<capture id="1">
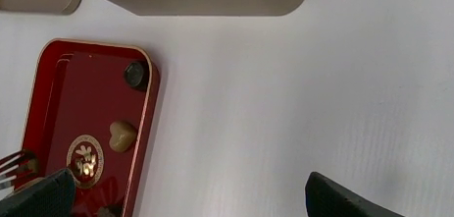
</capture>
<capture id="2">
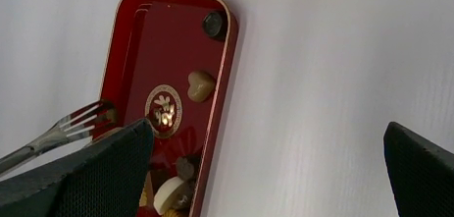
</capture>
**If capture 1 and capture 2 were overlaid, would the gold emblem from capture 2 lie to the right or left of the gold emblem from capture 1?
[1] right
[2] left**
1

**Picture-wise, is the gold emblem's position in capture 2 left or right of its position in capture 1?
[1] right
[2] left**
1

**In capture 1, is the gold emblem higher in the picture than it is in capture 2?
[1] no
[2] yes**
1

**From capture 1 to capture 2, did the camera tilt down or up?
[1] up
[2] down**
2

